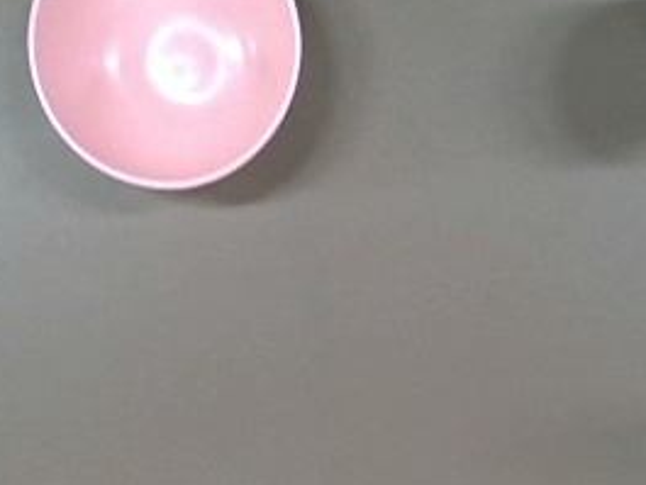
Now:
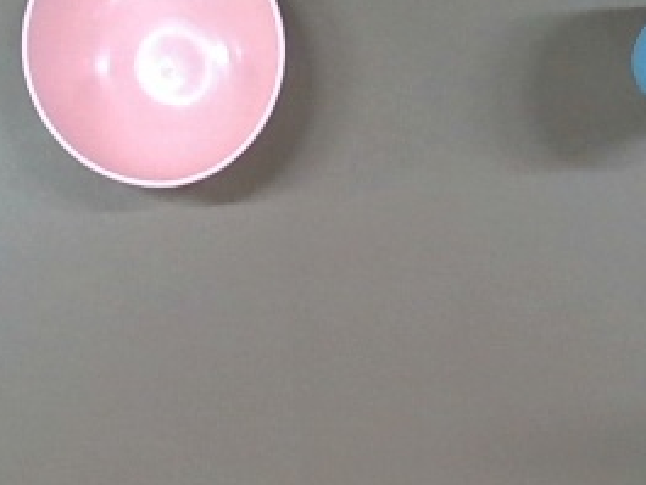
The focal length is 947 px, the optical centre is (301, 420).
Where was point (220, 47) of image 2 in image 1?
[234, 42]
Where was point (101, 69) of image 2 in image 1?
[110, 67]
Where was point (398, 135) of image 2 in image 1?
[419, 132]
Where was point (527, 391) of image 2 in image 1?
[554, 396]
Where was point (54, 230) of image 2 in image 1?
[64, 233]
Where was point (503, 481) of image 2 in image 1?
out of view
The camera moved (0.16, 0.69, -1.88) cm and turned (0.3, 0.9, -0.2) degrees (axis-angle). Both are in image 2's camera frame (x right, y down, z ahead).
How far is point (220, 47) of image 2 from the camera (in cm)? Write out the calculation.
In image 1: (234, 42)
Lens distortion: small
Corrected for the turn = (234, 42) rotated by (-0.3, -0.9, 0.2) degrees = (220, 47)
Shift in x = 220 - 220 = 0 px, too small to triangulate
Depth: about 51.6 cm
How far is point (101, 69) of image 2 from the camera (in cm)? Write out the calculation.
In image 1: (110, 67)
Lens distortion: small
Corrected for the turn = (110, 67) rotated by (-0.3, -0.9, 0.2) degrees = (96, 71)
Shift in x = 96 - 101 = -5 px, too small to triangulate
Depth: about 51.9 cm
